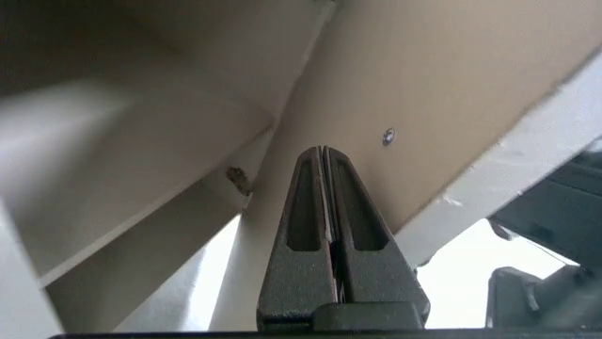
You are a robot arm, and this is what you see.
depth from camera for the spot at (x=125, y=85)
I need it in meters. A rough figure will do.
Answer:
Approximately 0.44 m
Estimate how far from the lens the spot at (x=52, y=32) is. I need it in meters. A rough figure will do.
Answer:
Approximately 0.46 m
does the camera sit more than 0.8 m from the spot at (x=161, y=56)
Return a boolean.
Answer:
False
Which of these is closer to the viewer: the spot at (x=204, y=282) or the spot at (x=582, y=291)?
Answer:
The spot at (x=582, y=291)
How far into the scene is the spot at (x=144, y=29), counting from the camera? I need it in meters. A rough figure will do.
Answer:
Approximately 0.55 m
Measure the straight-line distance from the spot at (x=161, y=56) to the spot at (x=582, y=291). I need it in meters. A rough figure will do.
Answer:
Approximately 0.67 m
